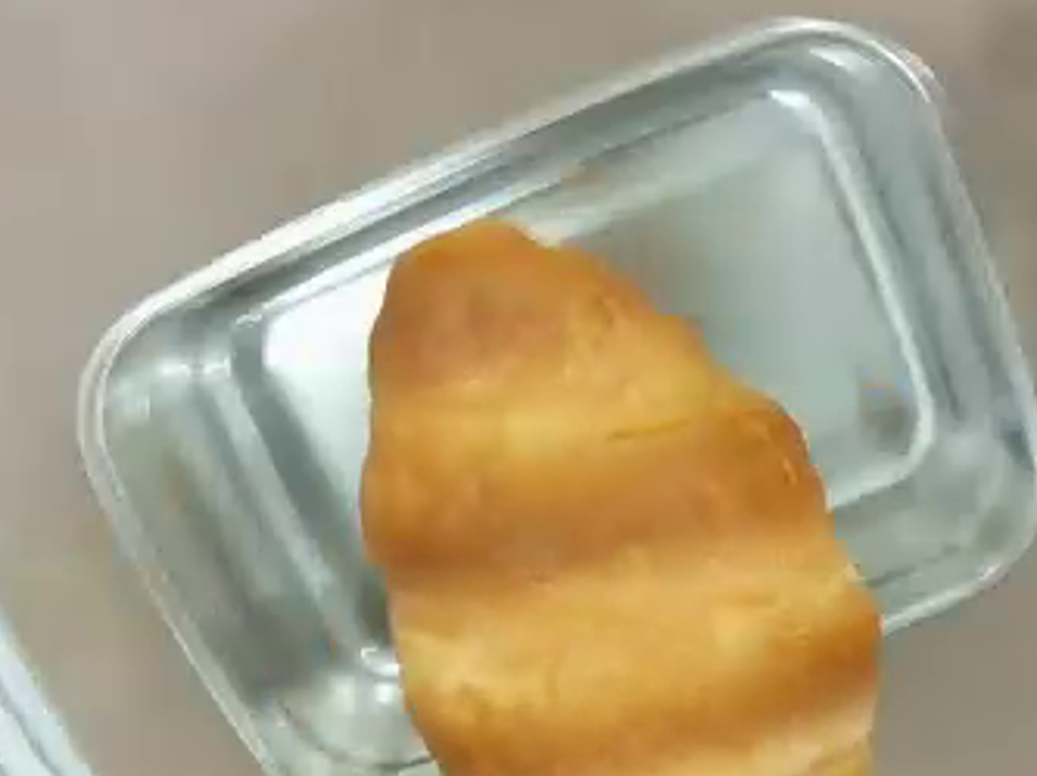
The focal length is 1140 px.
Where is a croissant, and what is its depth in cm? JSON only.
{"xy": [636, 624], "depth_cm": 10.1}
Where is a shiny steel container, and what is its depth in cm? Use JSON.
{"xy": [767, 179], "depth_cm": 26.1}
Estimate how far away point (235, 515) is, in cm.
25.5
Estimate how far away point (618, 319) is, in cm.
10.7
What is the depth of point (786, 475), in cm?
11.0
